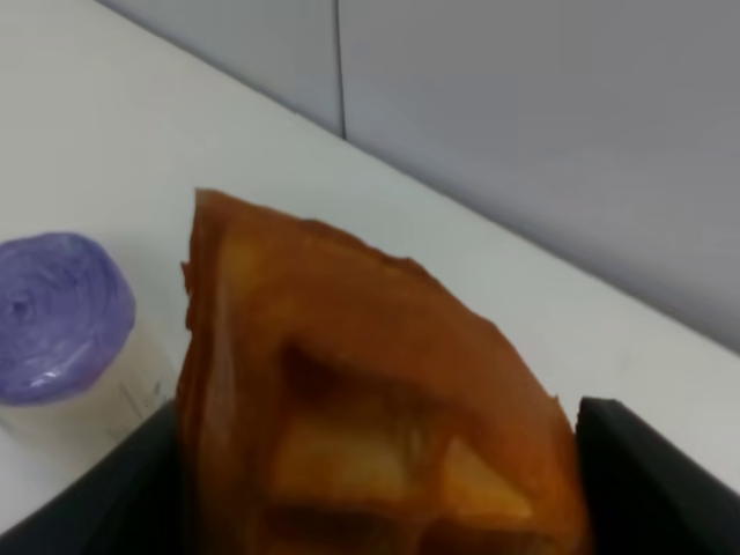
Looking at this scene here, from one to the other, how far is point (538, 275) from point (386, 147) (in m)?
0.112

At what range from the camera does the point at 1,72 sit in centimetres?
47.2

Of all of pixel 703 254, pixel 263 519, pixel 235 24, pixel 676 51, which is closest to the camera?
pixel 263 519

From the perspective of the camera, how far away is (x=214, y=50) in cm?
45.2

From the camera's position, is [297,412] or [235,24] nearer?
[297,412]

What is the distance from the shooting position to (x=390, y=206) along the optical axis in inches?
15.67

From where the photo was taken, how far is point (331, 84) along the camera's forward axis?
39.2 centimetres

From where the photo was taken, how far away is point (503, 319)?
0.355 meters

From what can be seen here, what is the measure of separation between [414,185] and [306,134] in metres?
0.079

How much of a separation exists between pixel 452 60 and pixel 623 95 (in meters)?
0.081

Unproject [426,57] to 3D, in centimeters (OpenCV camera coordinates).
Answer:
(2.5, -10.2, 32.5)

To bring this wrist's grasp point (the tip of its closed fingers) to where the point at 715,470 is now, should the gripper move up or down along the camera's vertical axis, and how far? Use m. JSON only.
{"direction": "down", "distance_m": 0.052}

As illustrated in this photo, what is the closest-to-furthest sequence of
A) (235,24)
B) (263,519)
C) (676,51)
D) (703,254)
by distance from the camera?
(263,519) → (676,51) → (703,254) → (235,24)

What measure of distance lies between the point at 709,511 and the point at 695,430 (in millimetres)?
251

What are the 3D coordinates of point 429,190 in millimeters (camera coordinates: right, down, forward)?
(32, -50, 401)

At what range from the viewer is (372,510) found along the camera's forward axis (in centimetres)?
8.8

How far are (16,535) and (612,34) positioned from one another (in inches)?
9.61

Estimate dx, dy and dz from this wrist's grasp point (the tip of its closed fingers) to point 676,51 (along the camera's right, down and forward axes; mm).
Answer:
(101, -107, 123)

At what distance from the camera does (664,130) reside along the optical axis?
0.881 feet

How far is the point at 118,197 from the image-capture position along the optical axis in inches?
15.90

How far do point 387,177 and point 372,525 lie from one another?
1.094 ft

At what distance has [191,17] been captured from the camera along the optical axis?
1.449ft

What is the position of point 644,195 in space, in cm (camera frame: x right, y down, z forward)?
(11.6, -3.5, 30.3)

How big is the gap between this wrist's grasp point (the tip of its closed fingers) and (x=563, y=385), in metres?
0.231

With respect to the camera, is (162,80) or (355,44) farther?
(162,80)

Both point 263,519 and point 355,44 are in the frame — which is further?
point 355,44

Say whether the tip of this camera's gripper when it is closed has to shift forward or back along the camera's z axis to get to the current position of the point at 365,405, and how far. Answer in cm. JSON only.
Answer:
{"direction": "back", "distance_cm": 2.9}
